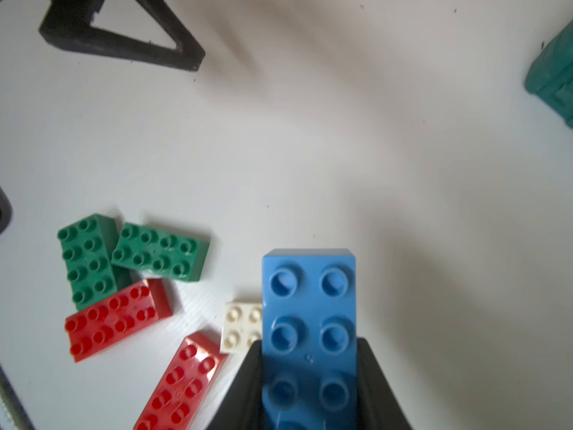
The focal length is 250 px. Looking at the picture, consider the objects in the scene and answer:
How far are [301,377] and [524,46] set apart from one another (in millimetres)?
352

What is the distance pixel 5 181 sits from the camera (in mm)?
243

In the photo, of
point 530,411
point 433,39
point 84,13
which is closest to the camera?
point 84,13

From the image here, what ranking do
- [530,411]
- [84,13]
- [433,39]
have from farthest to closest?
[433,39]
[530,411]
[84,13]

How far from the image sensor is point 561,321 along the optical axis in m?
0.187

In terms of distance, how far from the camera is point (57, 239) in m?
0.227

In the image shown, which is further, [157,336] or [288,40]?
[288,40]

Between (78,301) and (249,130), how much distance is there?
185mm

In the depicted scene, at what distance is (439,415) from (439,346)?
44 mm

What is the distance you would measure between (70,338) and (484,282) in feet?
1.052

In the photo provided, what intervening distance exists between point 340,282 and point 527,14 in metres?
0.360

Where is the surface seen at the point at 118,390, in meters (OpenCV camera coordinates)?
(-0.125, 0.123, 0.197)

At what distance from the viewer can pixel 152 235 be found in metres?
0.206

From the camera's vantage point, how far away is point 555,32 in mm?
243

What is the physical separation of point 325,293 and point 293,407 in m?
0.033

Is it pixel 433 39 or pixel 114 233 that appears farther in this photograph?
pixel 433 39

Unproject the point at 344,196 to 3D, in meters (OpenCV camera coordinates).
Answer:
(0.051, -0.015, 0.218)

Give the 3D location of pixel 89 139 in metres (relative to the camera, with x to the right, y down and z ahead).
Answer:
(-0.181, -0.065, 0.246)

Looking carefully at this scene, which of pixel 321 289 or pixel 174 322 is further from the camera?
pixel 174 322

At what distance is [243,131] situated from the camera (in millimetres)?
237

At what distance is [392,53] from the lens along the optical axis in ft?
0.811

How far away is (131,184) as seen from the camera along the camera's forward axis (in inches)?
9.16

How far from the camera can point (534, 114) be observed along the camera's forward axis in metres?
0.225
